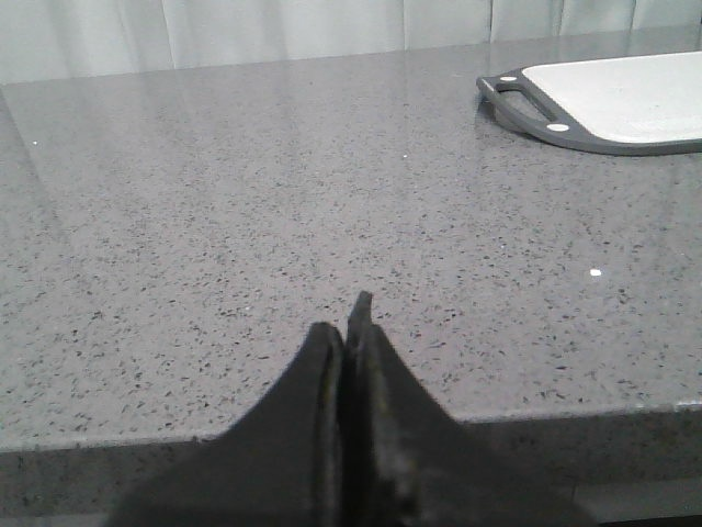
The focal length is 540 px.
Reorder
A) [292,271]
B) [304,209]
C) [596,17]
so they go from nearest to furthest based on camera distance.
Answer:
[292,271] → [304,209] → [596,17]

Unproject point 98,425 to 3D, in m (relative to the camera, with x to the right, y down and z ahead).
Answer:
(-0.090, 0.066, 0.192)

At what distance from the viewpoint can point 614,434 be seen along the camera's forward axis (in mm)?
181

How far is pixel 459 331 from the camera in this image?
0.721ft

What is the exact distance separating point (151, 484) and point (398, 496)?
28 millimetres

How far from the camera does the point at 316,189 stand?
1.173 ft

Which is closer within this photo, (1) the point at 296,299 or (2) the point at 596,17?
(1) the point at 296,299

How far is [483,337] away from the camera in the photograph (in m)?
0.21

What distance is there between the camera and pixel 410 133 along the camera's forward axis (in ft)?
1.43

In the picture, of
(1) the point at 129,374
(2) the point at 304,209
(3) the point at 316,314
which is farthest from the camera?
(2) the point at 304,209

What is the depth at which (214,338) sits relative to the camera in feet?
0.75

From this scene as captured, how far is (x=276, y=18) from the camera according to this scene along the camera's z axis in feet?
2.38

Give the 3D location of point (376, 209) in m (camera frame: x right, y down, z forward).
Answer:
(0.015, -0.018, 0.324)

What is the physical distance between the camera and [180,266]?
11.20 inches

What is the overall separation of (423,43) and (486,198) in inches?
18.95

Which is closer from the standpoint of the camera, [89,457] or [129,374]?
[89,457]

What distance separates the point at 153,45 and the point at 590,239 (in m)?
0.66

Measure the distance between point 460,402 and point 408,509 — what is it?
0.435 feet

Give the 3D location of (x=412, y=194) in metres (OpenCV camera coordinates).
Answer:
(0.038, -0.028, 0.336)

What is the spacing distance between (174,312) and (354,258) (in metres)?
0.09

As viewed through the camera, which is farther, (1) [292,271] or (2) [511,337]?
(1) [292,271]

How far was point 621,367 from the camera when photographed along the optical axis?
195 millimetres

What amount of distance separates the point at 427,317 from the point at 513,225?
0.306 ft
